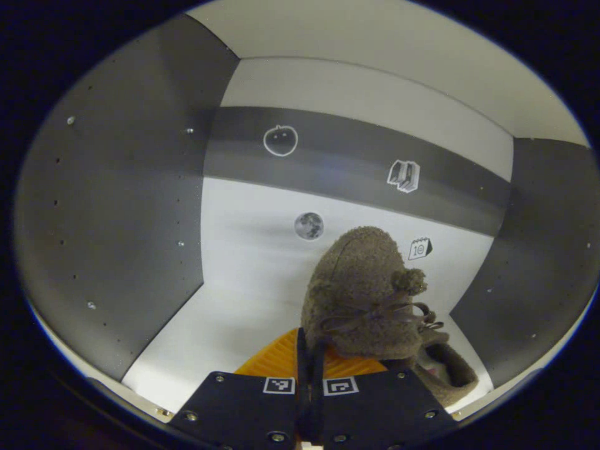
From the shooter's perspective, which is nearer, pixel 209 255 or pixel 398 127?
pixel 398 127

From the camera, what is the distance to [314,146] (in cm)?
23.9

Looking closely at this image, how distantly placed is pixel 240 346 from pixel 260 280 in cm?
12.7

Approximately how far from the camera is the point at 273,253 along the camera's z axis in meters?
0.290

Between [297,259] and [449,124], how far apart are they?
0.334 m

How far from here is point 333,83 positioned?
8.12 inches

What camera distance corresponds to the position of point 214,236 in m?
0.292

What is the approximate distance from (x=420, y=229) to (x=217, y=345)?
0.335m

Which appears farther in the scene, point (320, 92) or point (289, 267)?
point (289, 267)

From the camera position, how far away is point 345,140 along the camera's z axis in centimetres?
23.2

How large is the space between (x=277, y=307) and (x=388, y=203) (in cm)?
24.9

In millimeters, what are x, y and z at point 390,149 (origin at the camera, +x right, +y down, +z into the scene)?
(119, -114, 227)

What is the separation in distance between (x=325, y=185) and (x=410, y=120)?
0.540 ft

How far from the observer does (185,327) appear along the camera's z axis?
0.211 m

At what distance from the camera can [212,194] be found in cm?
27.2

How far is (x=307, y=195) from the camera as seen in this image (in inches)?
10.22

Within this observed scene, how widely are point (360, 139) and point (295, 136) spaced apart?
0.085 metres

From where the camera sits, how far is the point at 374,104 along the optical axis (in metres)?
0.209

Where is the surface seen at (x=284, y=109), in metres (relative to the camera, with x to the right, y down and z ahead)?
(-0.021, -0.177, 0.227)

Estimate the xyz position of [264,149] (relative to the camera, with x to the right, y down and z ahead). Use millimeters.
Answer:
(-48, -115, 247)
